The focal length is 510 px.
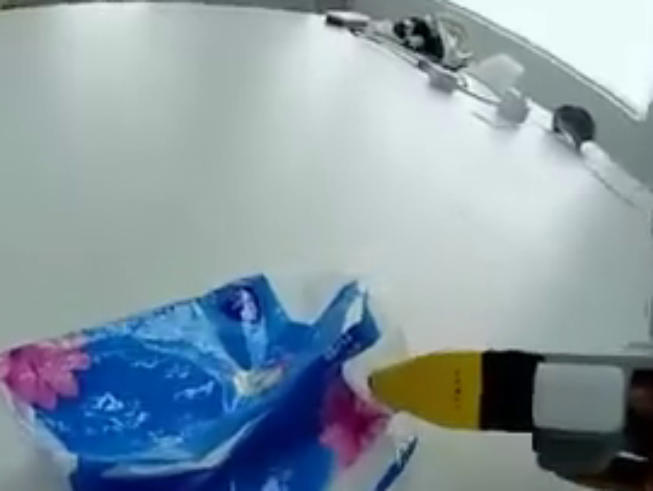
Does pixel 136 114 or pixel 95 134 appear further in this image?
pixel 136 114

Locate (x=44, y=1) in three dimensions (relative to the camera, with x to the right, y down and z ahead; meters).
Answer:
(-1.370, -1.399, 2.223)

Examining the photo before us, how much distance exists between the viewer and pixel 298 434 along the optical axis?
0.160 metres

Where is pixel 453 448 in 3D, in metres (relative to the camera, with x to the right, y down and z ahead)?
(0.068, 0.097, 0.239)

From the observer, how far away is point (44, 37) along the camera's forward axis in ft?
1.820

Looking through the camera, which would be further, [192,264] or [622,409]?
[192,264]

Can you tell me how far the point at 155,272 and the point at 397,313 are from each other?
145 mm

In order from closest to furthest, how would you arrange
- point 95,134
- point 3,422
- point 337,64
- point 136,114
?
point 3,422, point 95,134, point 136,114, point 337,64

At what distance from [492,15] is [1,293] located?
2.174m

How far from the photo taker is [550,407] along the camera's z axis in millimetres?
146

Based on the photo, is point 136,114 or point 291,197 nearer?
point 291,197

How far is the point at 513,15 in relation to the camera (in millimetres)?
1877

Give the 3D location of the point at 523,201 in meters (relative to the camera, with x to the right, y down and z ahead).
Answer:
(0.239, -0.060, 0.586)

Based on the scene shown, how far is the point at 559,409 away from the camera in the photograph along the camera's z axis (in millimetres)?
143

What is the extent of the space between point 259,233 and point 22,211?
0.486 ft

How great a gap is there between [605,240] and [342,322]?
0.596m

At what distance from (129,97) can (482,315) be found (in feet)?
1.164

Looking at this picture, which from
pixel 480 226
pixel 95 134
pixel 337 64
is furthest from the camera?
pixel 337 64

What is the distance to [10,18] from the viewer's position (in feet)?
2.025

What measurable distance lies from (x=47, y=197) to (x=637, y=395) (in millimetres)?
318

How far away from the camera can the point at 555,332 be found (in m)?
0.373

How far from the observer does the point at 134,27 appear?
670 millimetres

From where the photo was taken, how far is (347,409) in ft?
0.593
